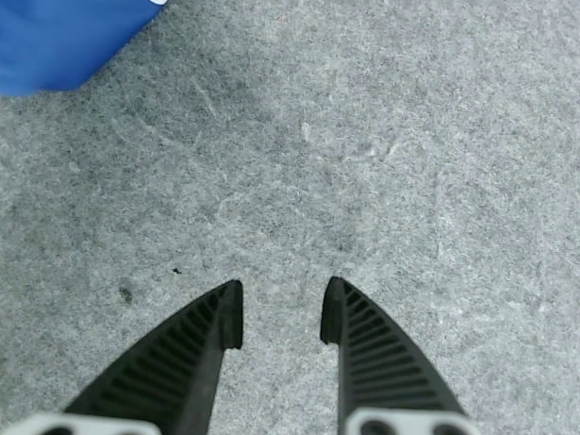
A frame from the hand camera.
Query: If I'm looking through this camera, how far away is the surface at x=85, y=15 in millimeters? Number only.
Result: 180
Query: If I'm looking through this camera, how far away is the surface at x=549, y=209 in millimeters? Number only.
Result: 246
Query: If I'm looking through this camera, how far away is the surface at x=573, y=75 in millimeters? Number only.
Result: 256
Query: If I'm looking through this camera, how far away is the surface at x=55, y=155 in millimeters? Number only.
Result: 212
Query: If I'm looking through this camera, how far away is the surface at x=403, y=60 in millimeters? Number only.
Result: 241
Query: If I'm looking through this camera, how far away is the surface at x=531, y=99 in millimeters? Number only.
Result: 250
